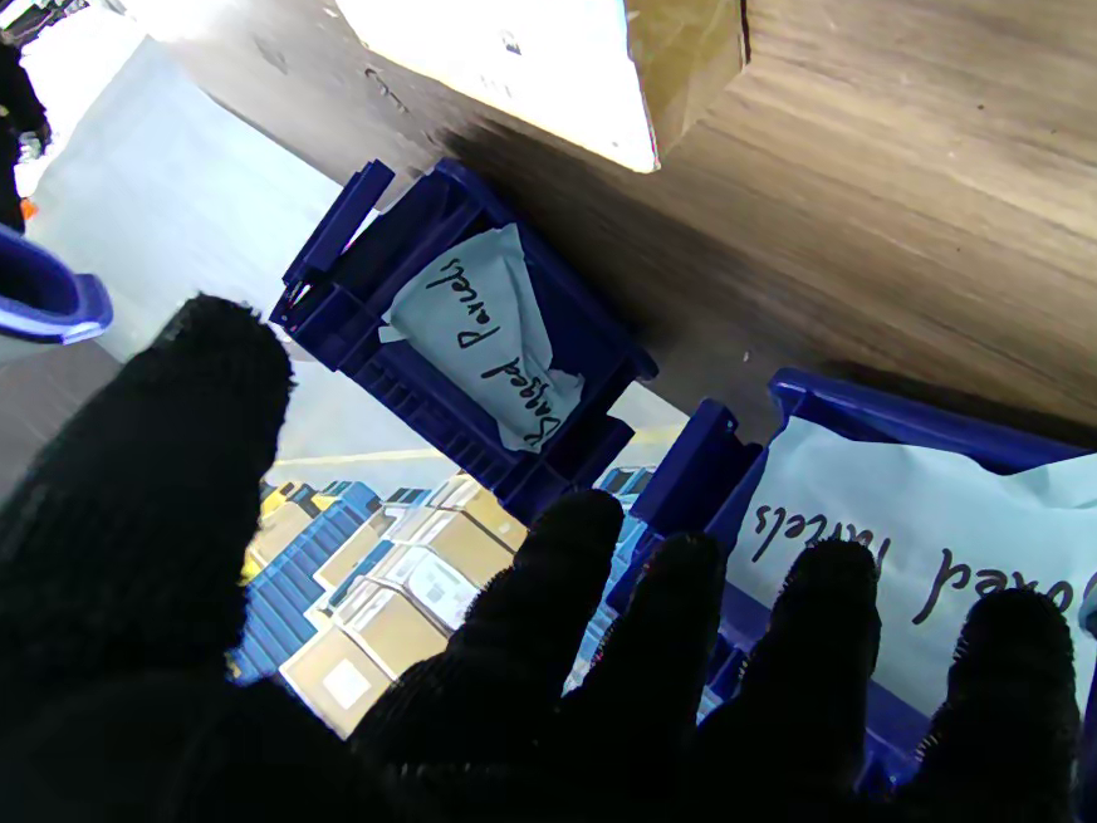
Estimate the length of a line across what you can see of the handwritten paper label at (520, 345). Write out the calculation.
True span ~ 12.2 cm
Opposite edges: (427, 266), (580, 397)
Apparent span = sqrt((580 - 427)**2 + (397 - 266)**2) = 201 px
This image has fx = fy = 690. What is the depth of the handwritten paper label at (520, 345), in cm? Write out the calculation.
Depth = focal length * true span / apparent span = 690 * 12.2 / 201 = 41.9 cm
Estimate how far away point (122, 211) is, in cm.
85.7
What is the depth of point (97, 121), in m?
0.898
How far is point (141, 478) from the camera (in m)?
0.064
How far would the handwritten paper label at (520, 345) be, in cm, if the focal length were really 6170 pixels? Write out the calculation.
Depth = focal length * true span / apparent span = 6170 * 12.2 / 201 = 374.5 cm
